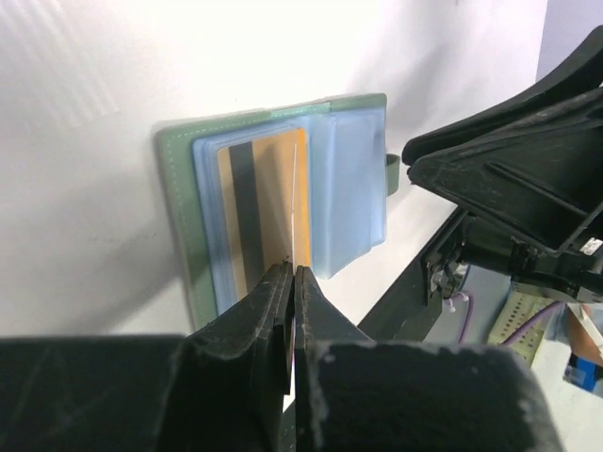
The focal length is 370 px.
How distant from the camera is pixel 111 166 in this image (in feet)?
0.422

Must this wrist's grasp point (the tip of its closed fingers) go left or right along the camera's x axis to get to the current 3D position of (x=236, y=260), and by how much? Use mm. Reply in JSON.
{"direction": "left", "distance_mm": 28}

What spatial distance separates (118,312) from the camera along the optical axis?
14.5 centimetres

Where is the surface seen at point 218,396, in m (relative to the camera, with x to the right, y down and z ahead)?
(-0.011, 0.021, 0.045)

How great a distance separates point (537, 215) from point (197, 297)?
0.547ft

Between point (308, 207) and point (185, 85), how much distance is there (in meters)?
0.088

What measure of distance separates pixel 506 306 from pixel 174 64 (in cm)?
81.4

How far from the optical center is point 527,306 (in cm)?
75.1

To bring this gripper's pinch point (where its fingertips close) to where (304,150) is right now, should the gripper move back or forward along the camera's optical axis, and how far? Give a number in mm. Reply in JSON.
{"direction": "forward", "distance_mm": 39}

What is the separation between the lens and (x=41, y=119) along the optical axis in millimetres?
110

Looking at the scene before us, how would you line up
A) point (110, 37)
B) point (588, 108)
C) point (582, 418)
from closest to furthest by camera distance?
1. point (110, 37)
2. point (588, 108)
3. point (582, 418)

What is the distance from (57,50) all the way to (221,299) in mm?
117

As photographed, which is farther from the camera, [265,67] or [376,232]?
[376,232]

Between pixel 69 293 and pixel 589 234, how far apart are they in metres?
0.225

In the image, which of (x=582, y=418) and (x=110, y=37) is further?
(x=582, y=418)

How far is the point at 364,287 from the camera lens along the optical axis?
0.298 meters

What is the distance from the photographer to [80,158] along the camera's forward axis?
0.396 ft

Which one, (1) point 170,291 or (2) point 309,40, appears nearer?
(1) point 170,291

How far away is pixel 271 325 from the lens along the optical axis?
8.3 centimetres

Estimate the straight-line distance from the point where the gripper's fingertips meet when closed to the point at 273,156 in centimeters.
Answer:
5.5

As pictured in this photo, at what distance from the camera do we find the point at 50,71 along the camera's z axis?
0.109 meters

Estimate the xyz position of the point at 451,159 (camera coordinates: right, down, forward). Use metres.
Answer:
(0.070, -0.032, 0.174)

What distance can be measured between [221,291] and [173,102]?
8.7cm

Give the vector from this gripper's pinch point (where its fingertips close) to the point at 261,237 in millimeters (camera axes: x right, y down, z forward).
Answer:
(-17, -11, 31)

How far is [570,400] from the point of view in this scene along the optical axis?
235.1cm

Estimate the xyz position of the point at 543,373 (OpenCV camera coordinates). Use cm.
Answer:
(164.0, 101.6, 248.7)

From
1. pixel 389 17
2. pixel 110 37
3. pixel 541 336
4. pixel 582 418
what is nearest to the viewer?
pixel 110 37
